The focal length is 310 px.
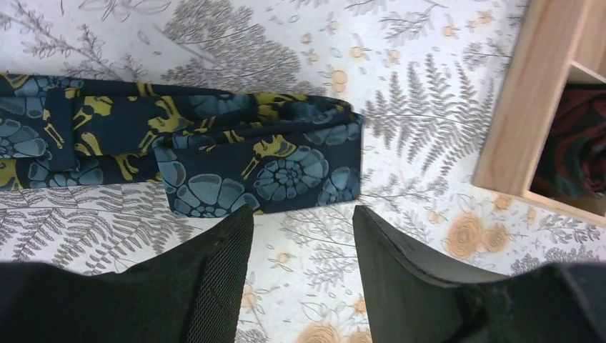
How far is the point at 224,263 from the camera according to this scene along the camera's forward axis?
0.313ft

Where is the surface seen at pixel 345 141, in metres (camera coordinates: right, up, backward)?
(0.023, 0.019, -0.177)

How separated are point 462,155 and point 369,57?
127 mm

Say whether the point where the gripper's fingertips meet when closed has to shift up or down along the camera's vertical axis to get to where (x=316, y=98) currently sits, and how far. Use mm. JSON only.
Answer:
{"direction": "up", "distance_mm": 70}

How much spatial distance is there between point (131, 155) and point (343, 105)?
13.7 cm

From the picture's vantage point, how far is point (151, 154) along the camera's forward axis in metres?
0.198

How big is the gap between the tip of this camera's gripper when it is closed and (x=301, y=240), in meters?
0.101

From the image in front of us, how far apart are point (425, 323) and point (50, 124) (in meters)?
0.202

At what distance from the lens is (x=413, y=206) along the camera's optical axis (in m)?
0.273

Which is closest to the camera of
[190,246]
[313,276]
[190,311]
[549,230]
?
[190,311]

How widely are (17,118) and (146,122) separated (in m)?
0.064

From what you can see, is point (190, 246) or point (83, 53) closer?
point (190, 246)

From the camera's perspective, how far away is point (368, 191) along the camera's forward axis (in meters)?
0.257

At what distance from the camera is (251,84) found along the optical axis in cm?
21.6

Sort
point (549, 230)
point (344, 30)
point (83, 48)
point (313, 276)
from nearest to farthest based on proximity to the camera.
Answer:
1. point (83, 48)
2. point (344, 30)
3. point (313, 276)
4. point (549, 230)

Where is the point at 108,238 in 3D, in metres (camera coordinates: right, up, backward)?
(-0.130, -0.042, -0.201)

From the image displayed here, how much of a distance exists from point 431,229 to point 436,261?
0.221 meters

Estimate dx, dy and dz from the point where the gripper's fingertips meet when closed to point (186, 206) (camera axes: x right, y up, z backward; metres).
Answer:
(-0.065, 0.001, -0.021)

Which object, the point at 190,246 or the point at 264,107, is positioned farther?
the point at 264,107

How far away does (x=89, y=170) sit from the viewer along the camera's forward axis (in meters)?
0.185

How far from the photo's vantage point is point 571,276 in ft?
0.109

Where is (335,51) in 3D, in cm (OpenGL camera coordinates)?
(2.2, 9.3, -23.1)

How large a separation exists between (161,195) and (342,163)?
124 mm

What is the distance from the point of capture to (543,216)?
1.074ft

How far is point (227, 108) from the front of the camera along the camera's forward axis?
0.201 metres

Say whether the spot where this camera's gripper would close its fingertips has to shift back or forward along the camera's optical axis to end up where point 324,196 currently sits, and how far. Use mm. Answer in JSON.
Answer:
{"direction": "forward", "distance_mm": 35}
